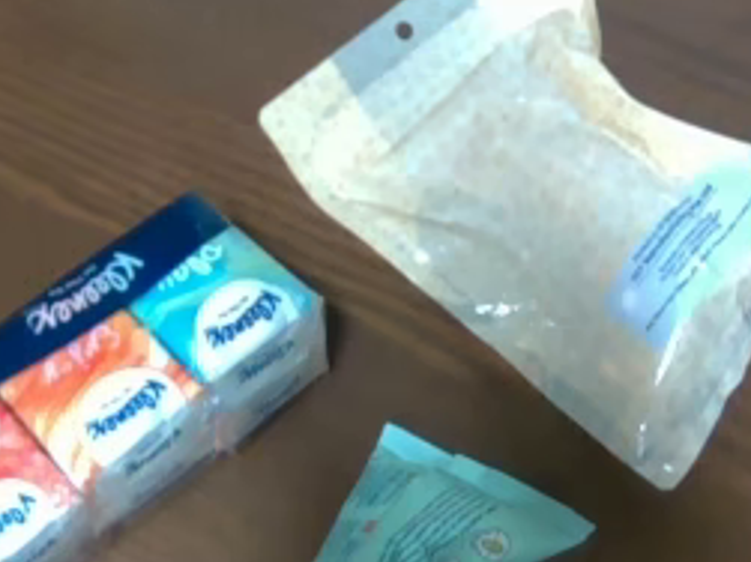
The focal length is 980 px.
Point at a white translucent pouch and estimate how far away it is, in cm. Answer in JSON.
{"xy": [566, 213], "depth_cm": 39.1}
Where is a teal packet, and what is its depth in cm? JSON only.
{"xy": [447, 527], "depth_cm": 31.3}
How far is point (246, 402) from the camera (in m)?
0.353
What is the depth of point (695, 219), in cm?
36.4
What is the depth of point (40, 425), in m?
0.321
